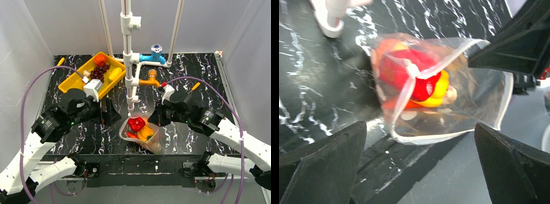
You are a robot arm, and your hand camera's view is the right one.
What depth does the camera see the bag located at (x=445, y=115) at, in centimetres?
about 31.9 centimetres
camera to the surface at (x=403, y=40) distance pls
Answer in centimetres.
about 32.4 centimetres
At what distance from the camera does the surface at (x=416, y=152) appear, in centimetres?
about 45.9 centimetres
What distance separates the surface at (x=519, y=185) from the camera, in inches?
about 3.1 inches
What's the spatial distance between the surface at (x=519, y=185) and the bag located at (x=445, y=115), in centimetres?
about 24.2 centimetres
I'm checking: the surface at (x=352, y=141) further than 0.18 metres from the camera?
no
